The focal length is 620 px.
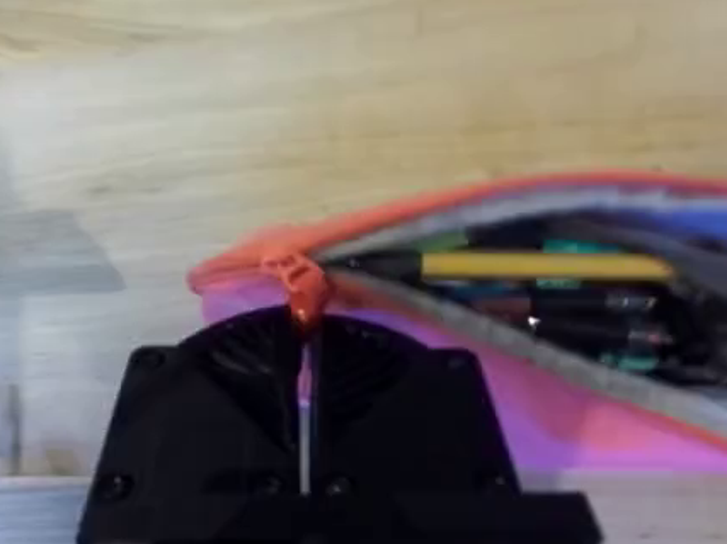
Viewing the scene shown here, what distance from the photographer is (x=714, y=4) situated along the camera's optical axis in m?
0.303

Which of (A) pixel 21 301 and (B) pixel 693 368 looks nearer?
(B) pixel 693 368

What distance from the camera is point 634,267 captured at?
0.251 m

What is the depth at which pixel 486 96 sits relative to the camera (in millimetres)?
306

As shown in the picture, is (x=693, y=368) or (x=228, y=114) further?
(x=228, y=114)

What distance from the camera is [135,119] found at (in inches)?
12.69

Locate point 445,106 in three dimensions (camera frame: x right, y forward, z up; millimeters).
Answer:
(39, 307, 81)

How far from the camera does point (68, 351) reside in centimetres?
30.4

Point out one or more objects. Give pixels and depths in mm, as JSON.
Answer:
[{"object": "pale wooden worktop", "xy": [259, 104], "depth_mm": 317}, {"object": "pink fabric pouch", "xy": [632, 310], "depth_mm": 251}, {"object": "bag", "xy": [700, 413], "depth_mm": 227}]

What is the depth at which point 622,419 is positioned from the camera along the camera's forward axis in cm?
22.5

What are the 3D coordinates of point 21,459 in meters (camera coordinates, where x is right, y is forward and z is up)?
(-0.171, 0.296, -0.094)

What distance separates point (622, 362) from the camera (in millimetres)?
248

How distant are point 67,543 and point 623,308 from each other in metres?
0.270

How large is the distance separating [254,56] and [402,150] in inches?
3.72

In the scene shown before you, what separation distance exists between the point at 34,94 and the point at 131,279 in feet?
0.412

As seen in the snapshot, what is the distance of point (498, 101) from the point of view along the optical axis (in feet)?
1.000

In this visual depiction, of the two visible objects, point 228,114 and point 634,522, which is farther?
point 228,114

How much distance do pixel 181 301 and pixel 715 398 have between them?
22.7cm
